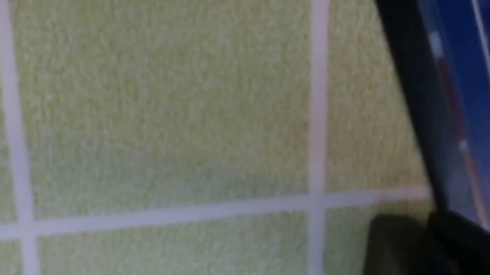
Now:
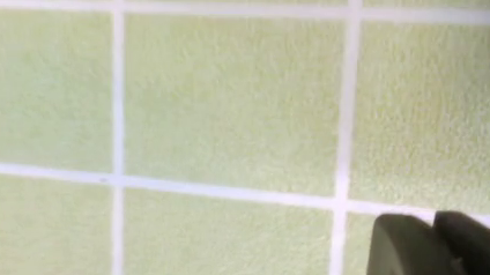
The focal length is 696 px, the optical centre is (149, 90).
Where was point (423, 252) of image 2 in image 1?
on the gripper
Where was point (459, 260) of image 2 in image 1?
on the gripper
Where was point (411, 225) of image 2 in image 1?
on the gripper
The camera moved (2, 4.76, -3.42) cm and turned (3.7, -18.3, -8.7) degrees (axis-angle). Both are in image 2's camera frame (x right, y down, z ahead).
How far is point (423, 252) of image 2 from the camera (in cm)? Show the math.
Same point in image 1: it moves with the camera, so can't triangulate
Estimated depth ≈ 9.5 cm
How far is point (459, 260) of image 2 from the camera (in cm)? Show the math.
Same point in image 1: it moves with the camera, so can't triangulate
Estimated depth ≈ 9.4 cm
